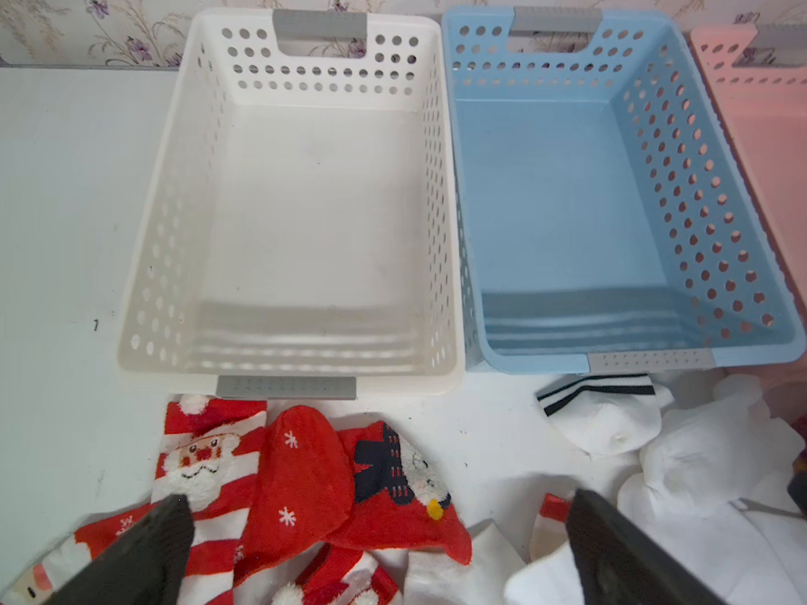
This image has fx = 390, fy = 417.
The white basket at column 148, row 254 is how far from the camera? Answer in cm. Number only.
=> 25.2
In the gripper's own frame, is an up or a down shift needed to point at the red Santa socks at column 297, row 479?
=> down
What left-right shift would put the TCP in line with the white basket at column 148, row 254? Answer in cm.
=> 15.2 to the left
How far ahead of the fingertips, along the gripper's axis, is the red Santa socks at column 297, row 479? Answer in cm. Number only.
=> 11.5
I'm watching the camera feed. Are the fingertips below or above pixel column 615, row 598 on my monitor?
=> above
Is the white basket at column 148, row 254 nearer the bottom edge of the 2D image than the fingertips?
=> no
